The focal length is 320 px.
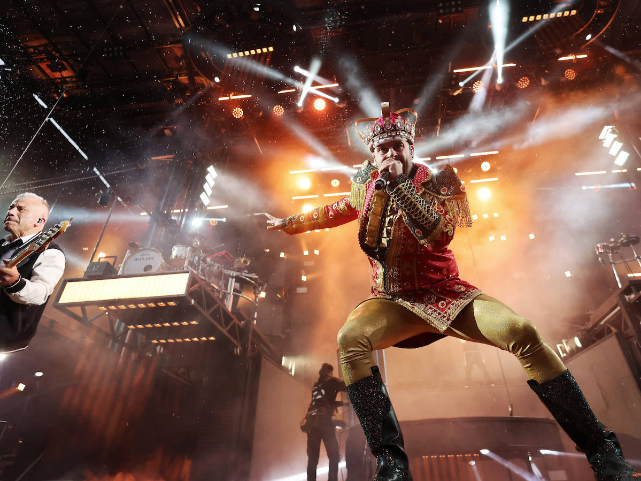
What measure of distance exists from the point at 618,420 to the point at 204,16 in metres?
12.1

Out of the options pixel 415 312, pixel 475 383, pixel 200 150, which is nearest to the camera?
pixel 415 312

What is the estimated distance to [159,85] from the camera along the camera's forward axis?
10457 mm

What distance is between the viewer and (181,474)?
7.95 m

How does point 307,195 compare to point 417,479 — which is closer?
point 417,479

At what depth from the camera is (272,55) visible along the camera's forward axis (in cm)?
769

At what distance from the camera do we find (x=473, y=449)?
601cm

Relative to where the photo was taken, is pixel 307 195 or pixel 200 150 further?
pixel 307 195

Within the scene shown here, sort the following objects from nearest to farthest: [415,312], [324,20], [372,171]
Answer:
[415,312]
[372,171]
[324,20]

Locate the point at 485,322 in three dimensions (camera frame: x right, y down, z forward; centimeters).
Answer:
(84, 42, 171)

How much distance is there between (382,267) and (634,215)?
18.1m

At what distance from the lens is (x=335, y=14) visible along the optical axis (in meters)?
7.76

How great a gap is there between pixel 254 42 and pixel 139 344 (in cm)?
854

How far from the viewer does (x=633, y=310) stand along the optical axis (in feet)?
22.5

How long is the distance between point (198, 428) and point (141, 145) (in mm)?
9662

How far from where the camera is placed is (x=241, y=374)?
8.84 metres

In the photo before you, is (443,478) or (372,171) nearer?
(372,171)

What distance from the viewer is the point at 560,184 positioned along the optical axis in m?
14.5

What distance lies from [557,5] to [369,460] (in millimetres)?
9447

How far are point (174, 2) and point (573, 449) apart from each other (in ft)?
46.2

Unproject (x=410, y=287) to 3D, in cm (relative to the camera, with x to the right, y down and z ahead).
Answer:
(53, 28, 196)

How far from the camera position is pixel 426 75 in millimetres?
9163

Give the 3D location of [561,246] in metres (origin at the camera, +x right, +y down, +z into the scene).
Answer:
(10.33, 0.25, 14.44)
